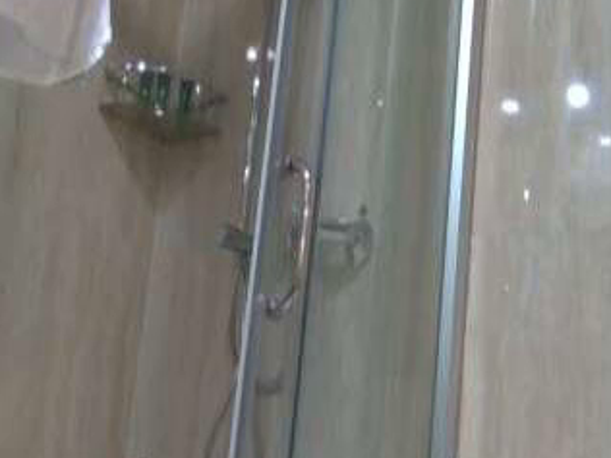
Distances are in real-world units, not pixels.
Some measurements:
dist point [190, 314] to point [472, 323]:
70.3 centimeters
distance from camera to point [422, 51]:
118.2 centimeters
closer to camera (point [443, 211] vs point [190, 314]):
point [443, 211]
camera range to point [439, 192]:
110.9 centimeters
point [356, 238] camera depth:
122.1 centimeters
point [480, 155] depth (from camera):
109.4 centimeters
point [472, 323] range from camera:
105.3 centimeters
measured distance point [480, 155] to point [356, 238]:
25.9 centimeters
